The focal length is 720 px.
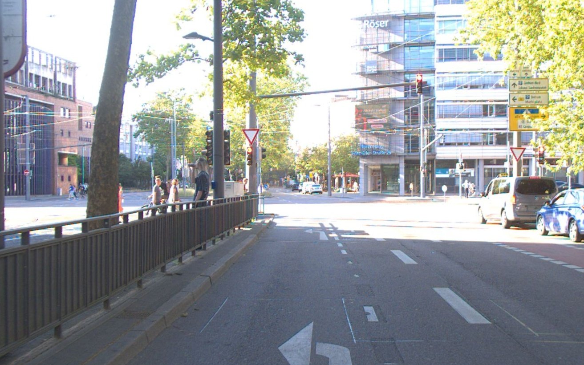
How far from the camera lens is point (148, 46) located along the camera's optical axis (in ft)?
75.7

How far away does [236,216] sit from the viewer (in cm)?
2103

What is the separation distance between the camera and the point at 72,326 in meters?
7.01

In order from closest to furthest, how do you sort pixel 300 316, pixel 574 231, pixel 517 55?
pixel 300 316 → pixel 574 231 → pixel 517 55

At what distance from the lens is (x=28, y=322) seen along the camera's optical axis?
5796mm

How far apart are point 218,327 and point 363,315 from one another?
176 centimetres

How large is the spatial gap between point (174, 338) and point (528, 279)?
6.69m

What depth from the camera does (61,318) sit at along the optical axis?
21.2ft

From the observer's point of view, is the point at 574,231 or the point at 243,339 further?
the point at 574,231

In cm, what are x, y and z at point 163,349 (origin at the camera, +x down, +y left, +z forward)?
(147, 118, 673)

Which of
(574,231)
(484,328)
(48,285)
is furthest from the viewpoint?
(574,231)

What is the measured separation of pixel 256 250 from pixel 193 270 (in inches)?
219

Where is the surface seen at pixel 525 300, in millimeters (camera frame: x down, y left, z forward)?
(1516, -3149, 9501)

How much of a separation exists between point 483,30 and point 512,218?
1423 centimetres

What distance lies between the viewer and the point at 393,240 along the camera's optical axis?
1992 centimetres

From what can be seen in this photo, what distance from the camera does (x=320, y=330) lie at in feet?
25.2

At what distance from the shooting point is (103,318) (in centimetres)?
743

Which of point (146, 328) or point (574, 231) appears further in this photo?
point (574, 231)

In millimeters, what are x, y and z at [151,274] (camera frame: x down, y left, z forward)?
(1260, 2001, 10486)

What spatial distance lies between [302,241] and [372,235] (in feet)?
9.48

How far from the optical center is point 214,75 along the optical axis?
22400 millimetres

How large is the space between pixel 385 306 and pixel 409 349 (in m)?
2.36

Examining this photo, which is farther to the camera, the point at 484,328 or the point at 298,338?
the point at 484,328
